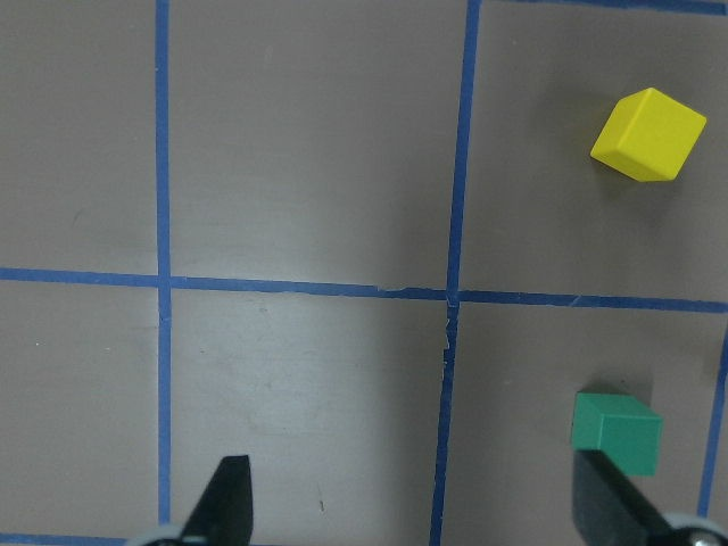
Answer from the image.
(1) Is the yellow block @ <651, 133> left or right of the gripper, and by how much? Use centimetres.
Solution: Right by 19.1 centimetres
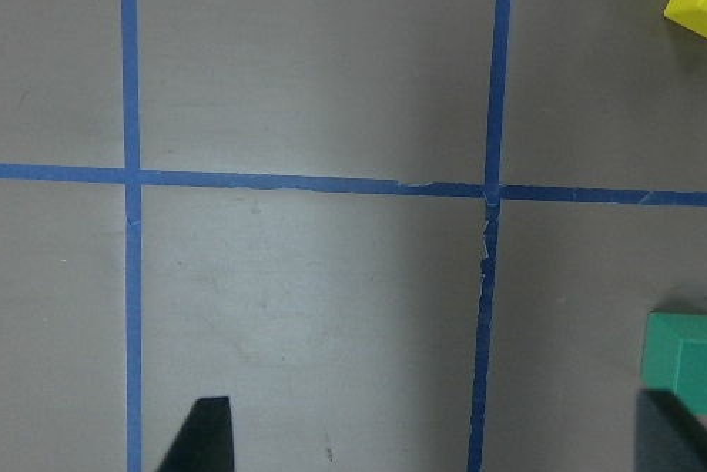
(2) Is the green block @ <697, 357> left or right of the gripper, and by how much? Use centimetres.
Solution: Right by 18.5 centimetres
